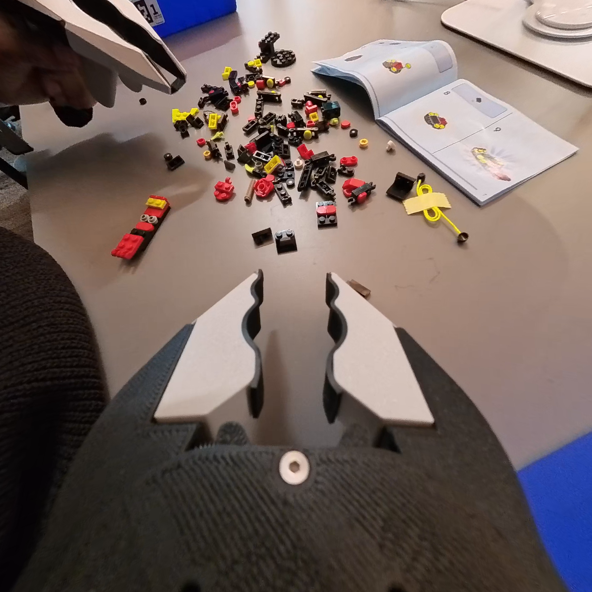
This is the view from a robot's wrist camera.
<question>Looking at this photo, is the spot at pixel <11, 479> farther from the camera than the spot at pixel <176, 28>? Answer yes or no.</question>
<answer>no</answer>
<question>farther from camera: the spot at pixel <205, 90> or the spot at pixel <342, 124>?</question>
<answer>the spot at pixel <205, 90></answer>
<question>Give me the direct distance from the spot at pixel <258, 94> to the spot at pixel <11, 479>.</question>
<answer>about 14.3in</answer>
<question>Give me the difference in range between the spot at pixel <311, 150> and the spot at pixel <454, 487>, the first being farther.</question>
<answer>about 7.5in</answer>
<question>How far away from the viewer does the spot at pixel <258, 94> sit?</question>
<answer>about 10.9in</answer>
